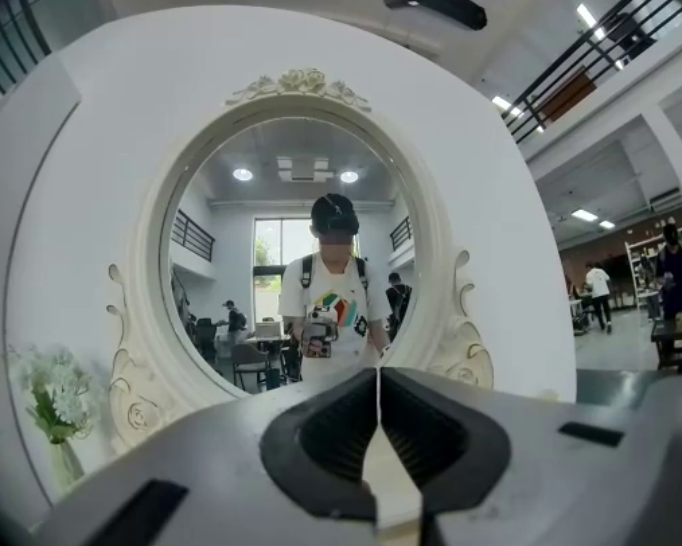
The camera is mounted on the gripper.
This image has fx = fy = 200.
Question: pixel x=436, y=314 or pixel x=546, y=230 nearer to camera
Answer: pixel x=436, y=314

Question: Estimate how far from the lens pixel x=456, y=253 is.
Answer: 32.2 cm

Question: Say the depth of pixel x=375, y=123.
Answer: 35.5 cm

